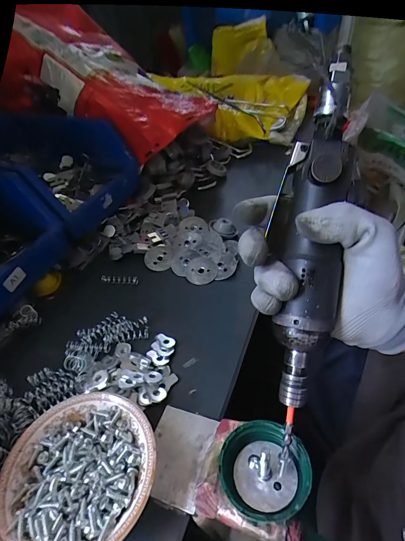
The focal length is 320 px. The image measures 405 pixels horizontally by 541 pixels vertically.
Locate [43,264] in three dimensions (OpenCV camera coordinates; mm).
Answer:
(-221, -8, 450)

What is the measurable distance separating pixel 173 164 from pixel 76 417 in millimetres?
510

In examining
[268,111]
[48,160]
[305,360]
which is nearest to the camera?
[305,360]

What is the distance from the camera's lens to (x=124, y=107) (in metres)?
0.56

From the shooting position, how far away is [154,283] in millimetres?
469

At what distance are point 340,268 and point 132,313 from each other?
0.29 meters

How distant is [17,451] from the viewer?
271 millimetres

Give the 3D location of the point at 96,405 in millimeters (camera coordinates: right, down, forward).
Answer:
(-97, 123, 297)

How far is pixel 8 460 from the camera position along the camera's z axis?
265 mm

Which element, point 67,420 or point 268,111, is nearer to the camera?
point 67,420

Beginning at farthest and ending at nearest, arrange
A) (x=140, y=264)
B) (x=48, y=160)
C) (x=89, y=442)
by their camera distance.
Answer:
(x=48, y=160) → (x=140, y=264) → (x=89, y=442)

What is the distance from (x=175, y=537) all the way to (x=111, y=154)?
1.812 feet

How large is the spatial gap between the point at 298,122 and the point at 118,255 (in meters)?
0.62

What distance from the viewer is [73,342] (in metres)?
0.39

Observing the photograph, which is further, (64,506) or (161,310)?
(161,310)

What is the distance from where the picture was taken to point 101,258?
0.51 meters

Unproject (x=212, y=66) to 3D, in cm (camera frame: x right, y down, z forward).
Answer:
(5.8, -121.9, 194.4)

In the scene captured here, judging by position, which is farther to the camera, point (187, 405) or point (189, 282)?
point (189, 282)

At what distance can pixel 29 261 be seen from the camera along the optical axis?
431mm

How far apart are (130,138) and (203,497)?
536mm

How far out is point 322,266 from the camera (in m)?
0.21

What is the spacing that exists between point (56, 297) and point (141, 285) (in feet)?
0.40

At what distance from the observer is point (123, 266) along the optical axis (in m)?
0.49
